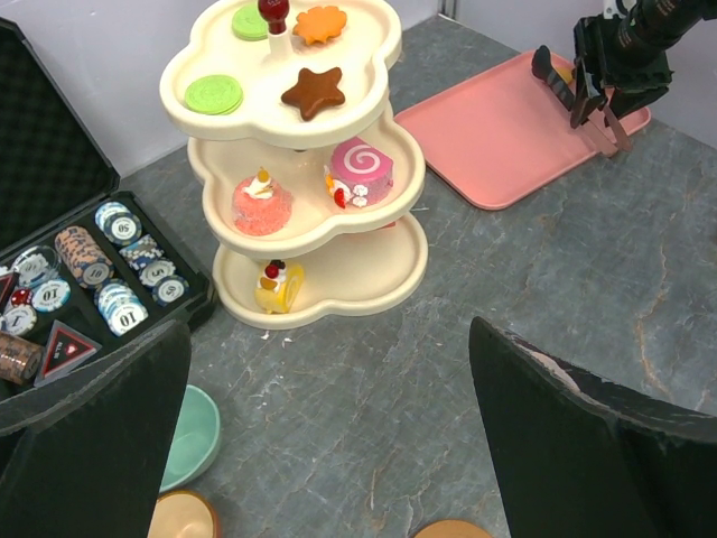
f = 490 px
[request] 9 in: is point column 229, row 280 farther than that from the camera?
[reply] yes
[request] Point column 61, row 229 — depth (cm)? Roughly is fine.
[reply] 56 cm
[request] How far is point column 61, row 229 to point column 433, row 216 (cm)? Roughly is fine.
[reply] 45 cm
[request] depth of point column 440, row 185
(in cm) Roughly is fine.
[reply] 63 cm
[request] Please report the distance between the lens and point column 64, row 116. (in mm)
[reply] 538 mm
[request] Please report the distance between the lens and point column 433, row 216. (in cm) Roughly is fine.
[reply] 60 cm
